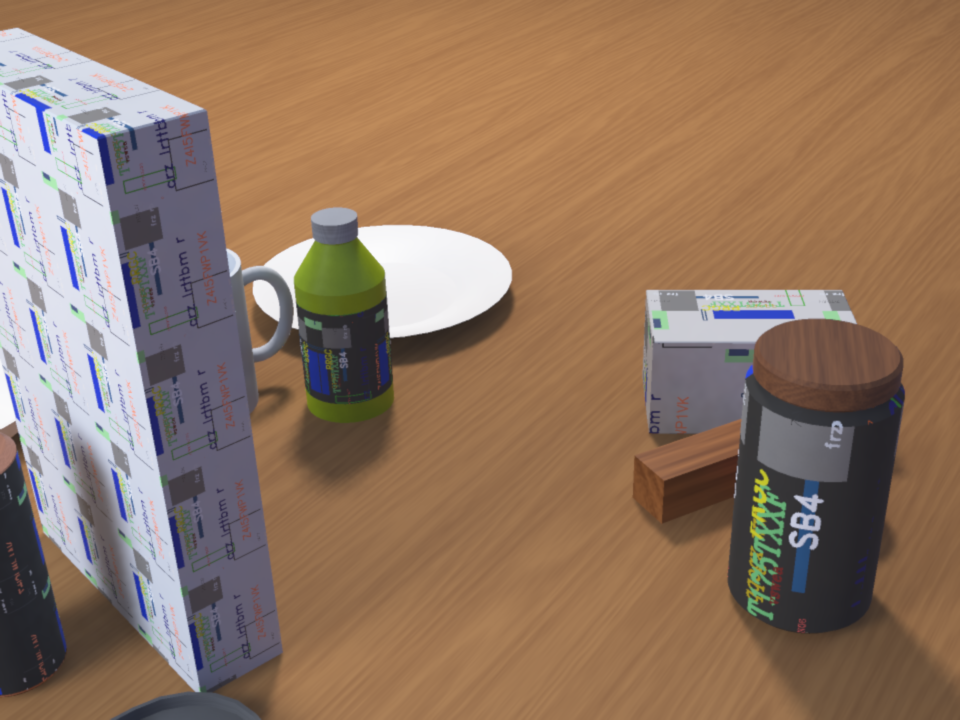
For the box at (131, 356) and the bottle at (343, 322), which is farther from the camera?
Answer:
bottle
Is it pixel (72, 409) or pixel (139, 298) that's closer to the camera?
Answer:
pixel (139, 298)
Please report the distance between the lens and the block at (688, 473). Use millimeters.
Answer:
734
What's the range from the camera to pixel (756, 531)? Use millimeters.
Answer:
637
How far is the bottle at (343, 322) located from pixel (625, 111)? Use millimeters.
Answer:
695
